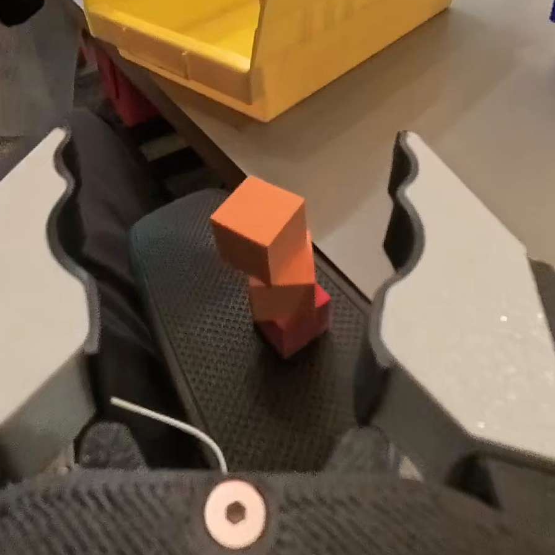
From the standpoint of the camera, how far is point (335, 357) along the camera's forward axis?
0.743 feet

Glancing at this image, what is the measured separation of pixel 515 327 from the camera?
0.264 feet

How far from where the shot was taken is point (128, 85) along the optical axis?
136.4cm

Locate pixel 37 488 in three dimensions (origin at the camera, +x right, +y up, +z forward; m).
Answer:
(-0.025, -0.021, 0.056)

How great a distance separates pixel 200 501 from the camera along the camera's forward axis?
5.7 cm

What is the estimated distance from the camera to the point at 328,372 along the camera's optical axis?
22.3 cm

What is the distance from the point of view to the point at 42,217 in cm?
9.1

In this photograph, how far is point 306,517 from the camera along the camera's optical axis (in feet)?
0.186

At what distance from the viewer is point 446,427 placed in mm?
71

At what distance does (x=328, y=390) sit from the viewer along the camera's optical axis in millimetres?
219
